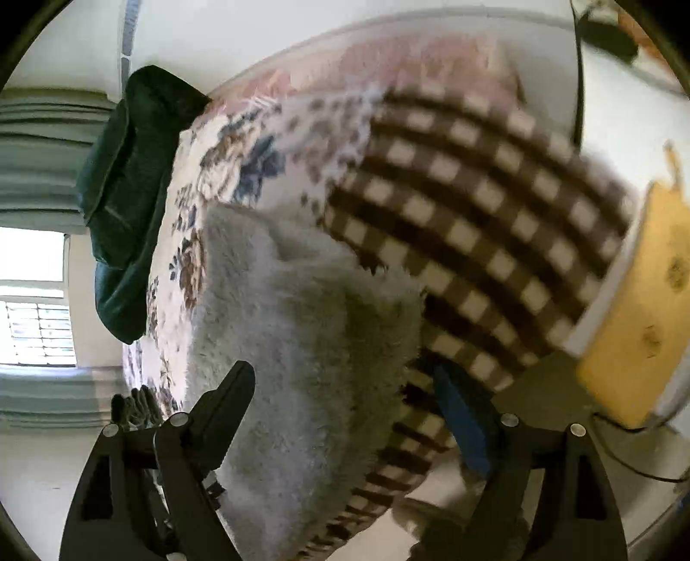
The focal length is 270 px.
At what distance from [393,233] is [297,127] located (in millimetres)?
198

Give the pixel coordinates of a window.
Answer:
[35,332]

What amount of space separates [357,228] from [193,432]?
0.176 metres

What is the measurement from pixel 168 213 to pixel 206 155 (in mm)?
268

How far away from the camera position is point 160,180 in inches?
25.16

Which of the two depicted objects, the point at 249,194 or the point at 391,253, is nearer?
the point at 391,253

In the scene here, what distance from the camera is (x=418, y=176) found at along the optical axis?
172 millimetres

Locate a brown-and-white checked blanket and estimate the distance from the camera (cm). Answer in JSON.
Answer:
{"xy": [475, 207], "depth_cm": 14.8}

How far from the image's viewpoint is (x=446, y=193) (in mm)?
160

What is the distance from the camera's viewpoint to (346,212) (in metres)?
0.211

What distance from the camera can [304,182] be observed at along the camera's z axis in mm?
247

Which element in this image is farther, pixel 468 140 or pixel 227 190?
pixel 227 190

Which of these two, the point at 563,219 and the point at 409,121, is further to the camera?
the point at 409,121

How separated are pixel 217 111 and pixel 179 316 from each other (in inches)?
20.08

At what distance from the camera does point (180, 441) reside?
6.1 centimetres

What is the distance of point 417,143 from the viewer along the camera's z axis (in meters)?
0.173

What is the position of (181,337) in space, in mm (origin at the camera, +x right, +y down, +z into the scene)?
(-331, 91, 463)

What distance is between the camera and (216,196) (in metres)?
0.389

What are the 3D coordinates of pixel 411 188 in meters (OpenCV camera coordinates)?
(0.049, -0.075, 0.175)

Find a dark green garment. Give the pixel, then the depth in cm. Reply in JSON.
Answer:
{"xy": [130, 181], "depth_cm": 56.3}
